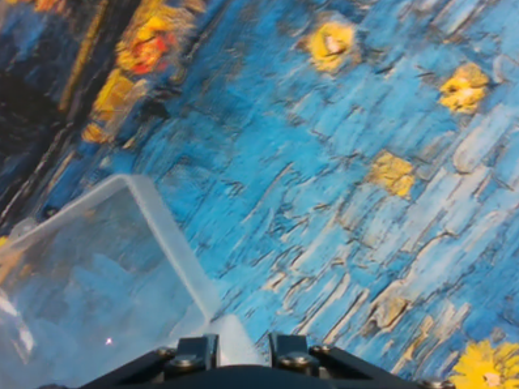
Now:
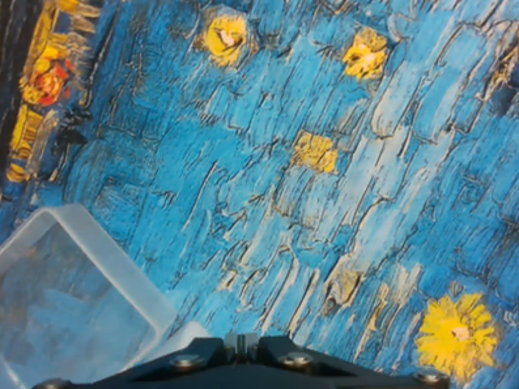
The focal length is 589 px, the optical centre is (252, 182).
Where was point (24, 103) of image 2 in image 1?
[117, 67]
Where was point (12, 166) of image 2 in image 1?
[90, 126]
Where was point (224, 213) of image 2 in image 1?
[286, 215]
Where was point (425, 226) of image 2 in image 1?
[483, 268]
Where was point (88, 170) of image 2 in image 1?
[163, 145]
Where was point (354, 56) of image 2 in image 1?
[452, 88]
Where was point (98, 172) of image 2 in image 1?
[173, 150]
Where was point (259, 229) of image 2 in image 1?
[318, 237]
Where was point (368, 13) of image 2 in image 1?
[476, 49]
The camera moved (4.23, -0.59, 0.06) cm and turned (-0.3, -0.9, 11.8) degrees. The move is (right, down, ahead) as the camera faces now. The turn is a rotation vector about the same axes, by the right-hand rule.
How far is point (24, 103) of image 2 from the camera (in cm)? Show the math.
Match in image 1: (117, 67)
Lens distortion: small
Corrected for the turn = (117, 67) rotated by (0.3, 0.9, -11.8) degrees = (106, 93)
Shift in x = 106 − 24 = 82 px
Pixels from centre = 106 − 252 = -146 px
Depth = (focal length × move right − pixels from centre × move ahead) ÷ shift = (589 × 4.23 − (-146) × 0.06) ÷ 82 = (2491.47 − (-8.76)) ÷ 82 = 2500.23 ÷ 82 = 30.5 cm
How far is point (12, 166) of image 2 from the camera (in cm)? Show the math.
Match in image 1: (90, 126)
Lens distortion: small
Corrected for the turn = (90, 126) rotated by (0.3, 0.9, -11.8) degrees = (91, 156)
Shift in x = 91 − 12 = 79 px
Pixels from centre = 91 − 252 = -161 px
Depth = (focal length × move right − pixels from centre × move ahead) ÷ shift = (589 × 4.23 − (-161) × 0.06) ÷ 79 = (2491.47 − (-9.66)) ÷ 79 = 2501.13 ÷ 79 = 31.7 cm
